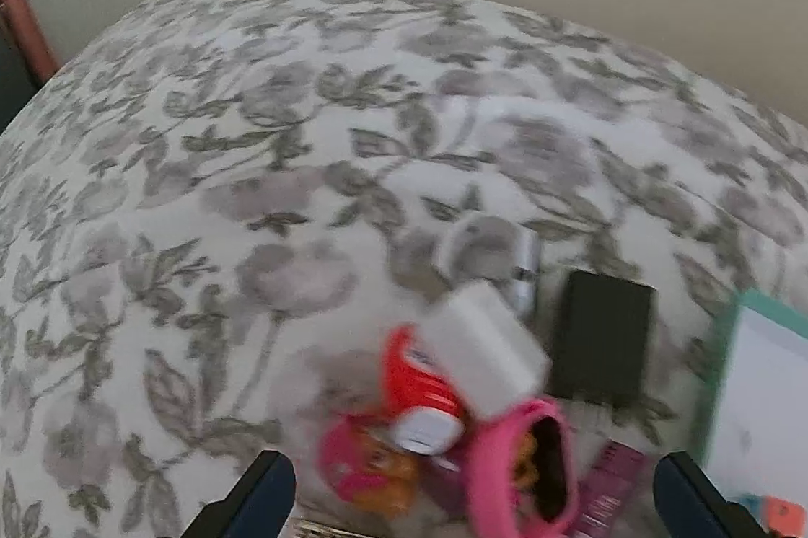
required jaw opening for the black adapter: 4 centimetres
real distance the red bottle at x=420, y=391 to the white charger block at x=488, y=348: 3 centimetres
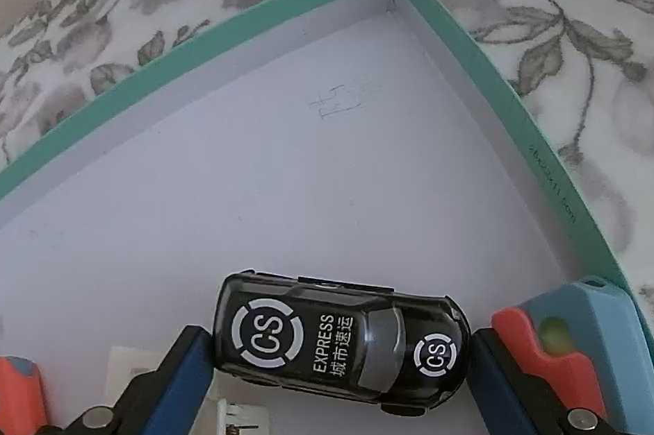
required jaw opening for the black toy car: 3 centimetres
